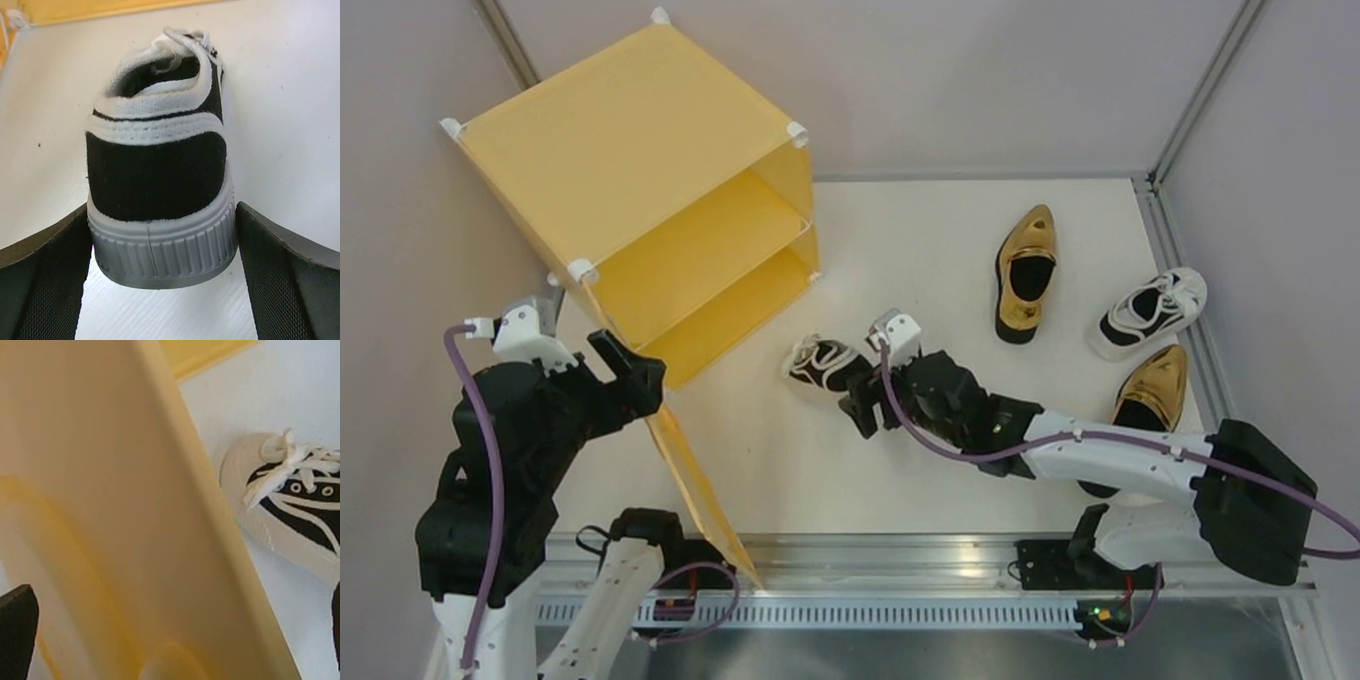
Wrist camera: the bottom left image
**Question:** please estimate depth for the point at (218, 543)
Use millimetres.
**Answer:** 120 millimetres

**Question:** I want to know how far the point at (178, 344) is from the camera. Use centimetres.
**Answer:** 53.8 centimetres

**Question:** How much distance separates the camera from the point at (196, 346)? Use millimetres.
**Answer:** 544 millimetres

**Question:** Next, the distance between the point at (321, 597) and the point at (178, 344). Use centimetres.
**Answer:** 28.5 centimetres

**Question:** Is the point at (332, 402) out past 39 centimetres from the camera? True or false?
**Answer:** true

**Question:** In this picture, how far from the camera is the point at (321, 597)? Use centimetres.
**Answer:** 52.9 centimetres

